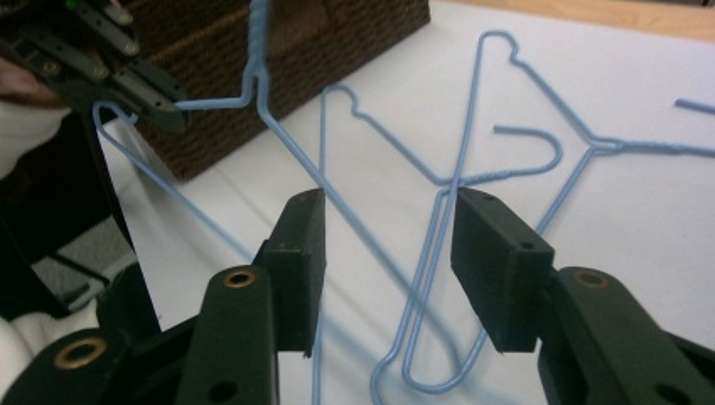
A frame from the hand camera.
Query: Is the distance from the camera to the spot at 169,24 greater than the distance to the spot at 454,108?
Result: yes
Query: How far back from the lens is the spot at 351,171? Give it in mm. No need to be exact.
Result: About 335mm.
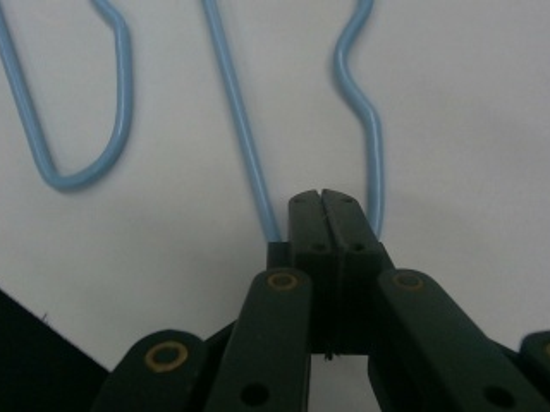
Query: Is the distance from the camera to the spot at 186,368 greater than the distance to the spot at 141,67?
Result: no
Query: How far back from the lens is the spot at 61,229? Give it in mm. No need to be exact.
Result: About 124mm.
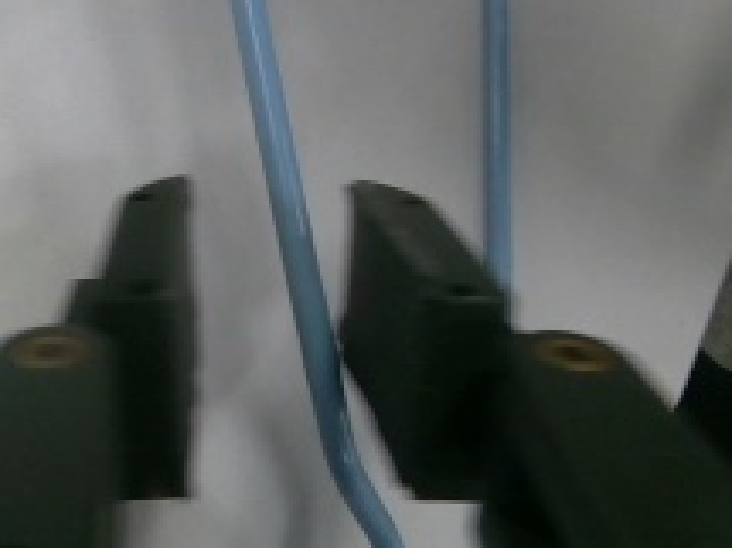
Query: Is the distance from the camera to the spot at 362,66 greater than the distance to the spot at 1,427?
Result: yes
Query: How far back from the lens is the spot at 508,488? Give it in mm. No need to be exact.
Result: About 78mm.
